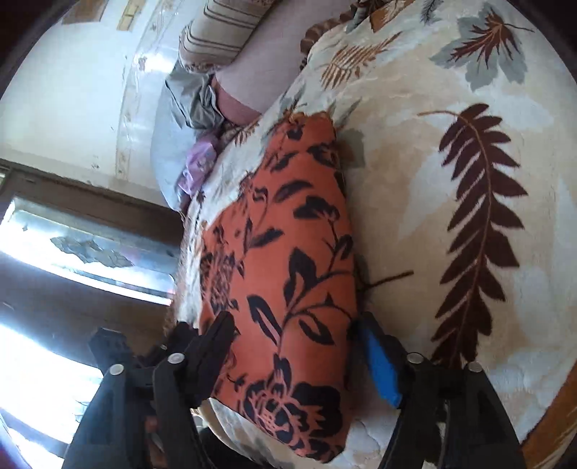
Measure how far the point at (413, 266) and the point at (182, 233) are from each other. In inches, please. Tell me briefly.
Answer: Going straight from the point at (413, 266) to the point at (182, 233) covers 52.9 inches.
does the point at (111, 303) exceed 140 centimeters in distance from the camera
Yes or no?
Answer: No
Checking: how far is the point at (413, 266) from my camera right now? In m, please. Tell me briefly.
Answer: Seen from the camera, the point at (413, 266) lies at a depth of 0.120 meters.
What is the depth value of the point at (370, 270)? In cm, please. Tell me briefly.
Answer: Relative to the camera, the point at (370, 270) sits at a depth of 14.6 centimeters.
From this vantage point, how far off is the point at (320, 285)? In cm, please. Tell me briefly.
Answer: The point at (320, 285) has a depth from the camera of 12.0 centimeters.
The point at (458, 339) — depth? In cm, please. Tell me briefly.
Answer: The point at (458, 339) sits 8.4 centimeters from the camera.
